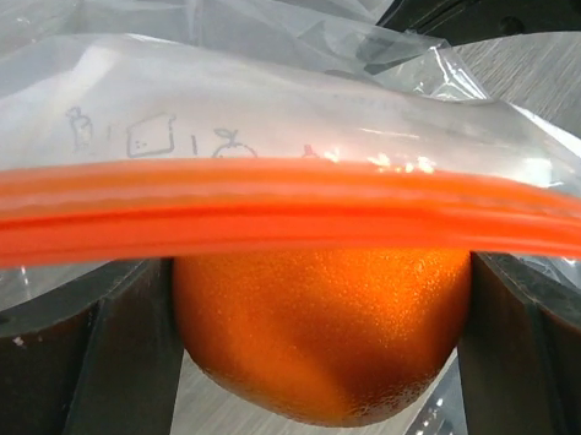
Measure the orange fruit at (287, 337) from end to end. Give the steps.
True span ≈ 6.3 cm
Endpoints: (182, 337), (457, 337)
Apparent span = 457 - 182 = 275 px
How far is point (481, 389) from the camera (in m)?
0.11
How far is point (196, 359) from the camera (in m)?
0.11
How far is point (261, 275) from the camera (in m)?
0.10
